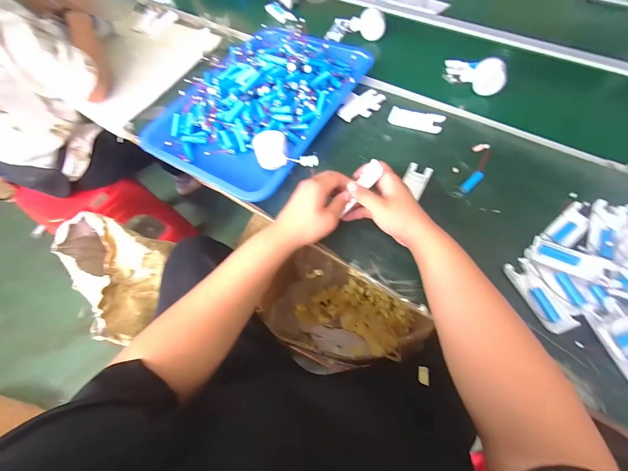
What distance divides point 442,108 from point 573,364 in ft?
1.609

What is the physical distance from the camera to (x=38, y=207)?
831mm

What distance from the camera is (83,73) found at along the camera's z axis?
610 mm

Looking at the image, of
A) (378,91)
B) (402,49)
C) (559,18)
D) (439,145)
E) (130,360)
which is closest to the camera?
(130,360)

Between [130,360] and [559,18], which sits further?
[559,18]

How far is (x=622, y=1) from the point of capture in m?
0.836

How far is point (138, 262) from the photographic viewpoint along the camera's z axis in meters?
0.731

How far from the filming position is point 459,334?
0.346 meters

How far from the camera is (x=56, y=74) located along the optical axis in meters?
0.593

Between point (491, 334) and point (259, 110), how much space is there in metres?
0.547

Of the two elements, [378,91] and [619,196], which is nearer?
[619,196]

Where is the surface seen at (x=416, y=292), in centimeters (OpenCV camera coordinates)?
(15.3, 8.4, 41.3)

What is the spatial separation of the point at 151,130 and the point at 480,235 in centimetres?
66.0

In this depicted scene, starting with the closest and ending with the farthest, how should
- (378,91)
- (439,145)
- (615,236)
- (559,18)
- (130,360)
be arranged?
(130,360) → (615,236) → (439,145) → (378,91) → (559,18)

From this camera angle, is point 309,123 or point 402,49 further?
point 402,49

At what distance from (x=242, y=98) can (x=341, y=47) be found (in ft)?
0.848

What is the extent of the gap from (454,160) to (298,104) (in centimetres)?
33.2

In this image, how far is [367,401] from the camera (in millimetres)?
548

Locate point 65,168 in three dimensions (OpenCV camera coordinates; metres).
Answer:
(-0.673, -0.182, 0.750)

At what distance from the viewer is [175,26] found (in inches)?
31.63

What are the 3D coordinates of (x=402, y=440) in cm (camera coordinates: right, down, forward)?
(15.8, 36.3, 49.1)

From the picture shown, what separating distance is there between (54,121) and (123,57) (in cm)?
26.2

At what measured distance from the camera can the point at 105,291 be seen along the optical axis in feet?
2.191
